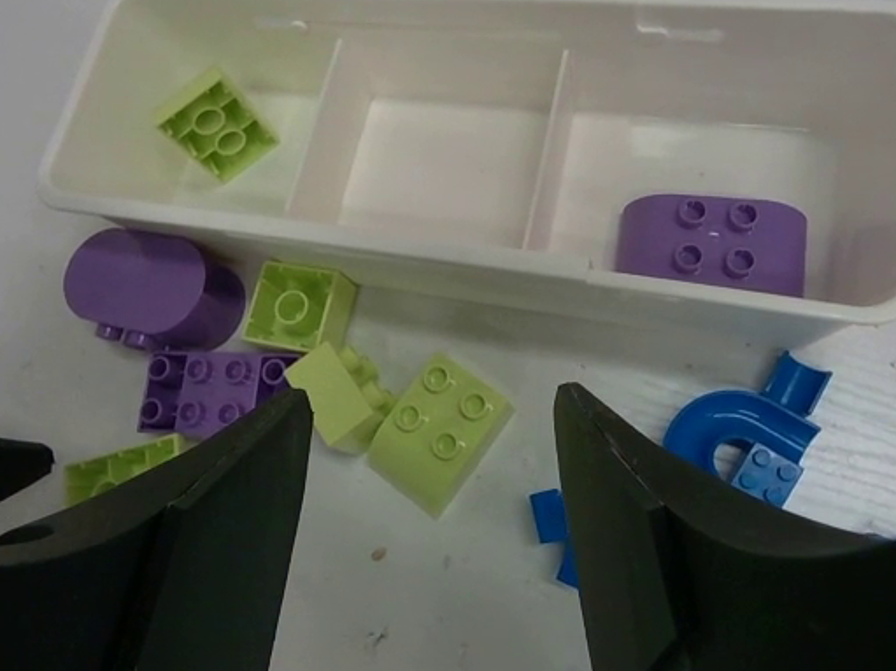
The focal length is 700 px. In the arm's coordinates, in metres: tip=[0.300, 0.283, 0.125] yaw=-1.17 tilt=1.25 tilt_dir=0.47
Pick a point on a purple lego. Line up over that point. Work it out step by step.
Purple lego: at (742, 244)
Where the gripper would land: (508, 468)
Error right in the image ≈ 0.084 m
Error up in the image ≈ 0.064 m
Image right, in the arm's axes = (cos(yaw), sin(yaw)) = (cos(-1.17), sin(-1.17)) = (0.390, -0.921)
Image up, in the arm's axes = (-sin(yaw), cos(yaw)) = (0.921, 0.390)
Move = error right × image right + error up × image up = 0.084 × (0.390, -0.921) + 0.064 × (0.921, 0.390) = (0.092, -0.052) m
New position = tip + move = (0.300, 0.283) + (0.092, -0.052) = (0.392, 0.231) m
Distance to move = √(0.092² + (-0.052)²) = 0.106 m
Lined up before the move (within 0.02 m)? 0.106 ≥ 0.02, so no
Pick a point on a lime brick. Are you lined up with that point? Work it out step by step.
Lime brick: at (435, 437)
Where the gripper would land: (508, 468)
Error right in the image ≈ -0.021 m
Error up in the image ≈ 0.008 m
Image right, in the arm's axes = (cos(yaw), sin(yaw)) = (cos(-1.17), sin(-1.17)) = (0.390, -0.921)
Image up, in the arm's axes = (-sin(yaw), cos(yaw)) = (0.921, 0.390)
Move = error right × image right + error up × image up = -0.021 × (0.390, -0.921) + 0.008 × (0.921, 0.390) = (-0.001, 0.022) m
New position = tip + move = (0.300, 0.283) + (-0.001, 0.022) = (0.299, 0.305) m
Distance to move = √((-0.001)² + 0.022²) = 0.022 m
Lined up (within 0.02 m)? 0.022 ≥ 0.02, so no
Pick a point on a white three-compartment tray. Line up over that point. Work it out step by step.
White three-compartment tray: at (474, 130)
Where the gripper would land: (508, 468)
Error right in the image ≈ -0.007 m
Error up in the image ≈ 0.135 m
Image right, in the arm's axes = (cos(yaw), sin(yaw)) = (cos(-1.17), sin(-1.17)) = (0.390, -0.921)
Image up, in the arm's axes = (-sin(yaw), cos(yaw)) = (0.921, 0.390)
Move = error right × image right + error up × image up = -0.007 × (0.390, -0.921) + 0.135 × (0.921, 0.390) = (0.122, 0.059) m
New position = tip + move = (0.300, 0.283) + (0.122, 0.059) = (0.422, 0.342) m
Distance to move = √(0.122² + 0.059²) = 0.136 m
Lined up before the move (within 0.02 m)? 0.136 ≥ 0.02, so no
